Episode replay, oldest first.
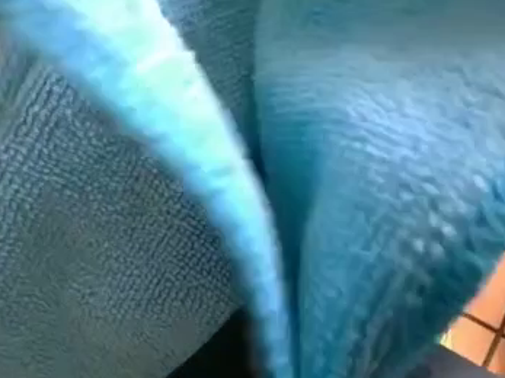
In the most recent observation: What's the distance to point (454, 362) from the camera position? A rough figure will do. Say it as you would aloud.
sixty-three millimetres

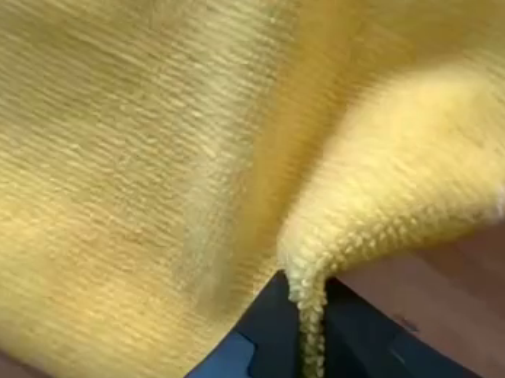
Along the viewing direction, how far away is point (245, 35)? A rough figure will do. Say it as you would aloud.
one hundred eleven millimetres

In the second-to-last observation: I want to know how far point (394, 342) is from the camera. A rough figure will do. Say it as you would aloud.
sixty-eight millimetres

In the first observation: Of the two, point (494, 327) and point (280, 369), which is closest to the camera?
point (280, 369)

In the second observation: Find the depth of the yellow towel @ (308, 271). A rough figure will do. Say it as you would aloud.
ninety-seven millimetres

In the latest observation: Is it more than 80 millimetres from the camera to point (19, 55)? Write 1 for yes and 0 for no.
1

